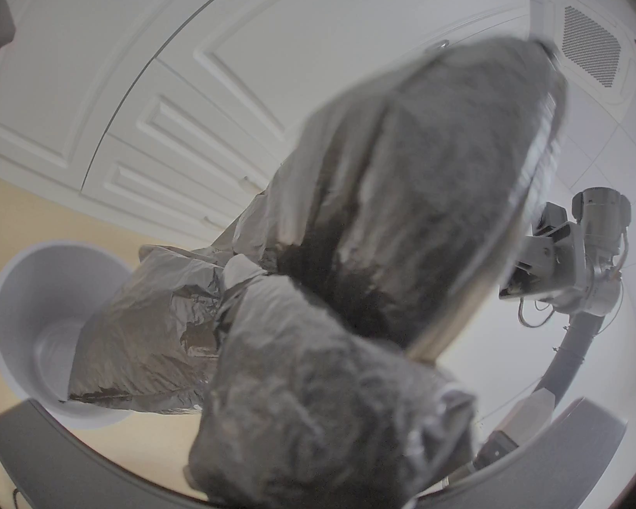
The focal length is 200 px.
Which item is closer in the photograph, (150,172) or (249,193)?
(150,172)

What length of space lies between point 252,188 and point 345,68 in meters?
0.408

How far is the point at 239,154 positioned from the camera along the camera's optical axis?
1.472 ft

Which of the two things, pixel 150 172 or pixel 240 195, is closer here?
pixel 150 172

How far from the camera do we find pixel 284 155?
51.2cm

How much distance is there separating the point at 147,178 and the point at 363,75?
0.599m

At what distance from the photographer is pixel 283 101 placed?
38.5 centimetres

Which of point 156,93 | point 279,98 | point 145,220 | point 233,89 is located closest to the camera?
point 156,93

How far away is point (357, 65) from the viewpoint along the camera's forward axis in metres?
0.369

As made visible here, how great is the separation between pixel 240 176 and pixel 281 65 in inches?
11.74

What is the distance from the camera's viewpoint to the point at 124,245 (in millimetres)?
415

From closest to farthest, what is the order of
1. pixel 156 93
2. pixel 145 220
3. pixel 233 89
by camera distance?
pixel 156 93 → pixel 233 89 → pixel 145 220

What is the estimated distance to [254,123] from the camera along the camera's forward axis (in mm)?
401

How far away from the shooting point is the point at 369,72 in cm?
39.4

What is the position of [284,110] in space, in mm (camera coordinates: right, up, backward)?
(-77, 342, -407)

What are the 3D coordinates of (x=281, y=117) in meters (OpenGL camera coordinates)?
(-0.085, 0.330, -0.419)

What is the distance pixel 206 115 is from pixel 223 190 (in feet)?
0.722

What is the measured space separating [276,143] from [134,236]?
0.499 m

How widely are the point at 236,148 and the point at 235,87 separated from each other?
147 millimetres

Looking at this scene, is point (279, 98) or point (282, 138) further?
point (282, 138)

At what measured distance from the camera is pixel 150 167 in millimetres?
352

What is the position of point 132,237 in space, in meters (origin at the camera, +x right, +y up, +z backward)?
(-0.545, 0.046, -0.451)

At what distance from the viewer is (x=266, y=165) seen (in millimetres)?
514
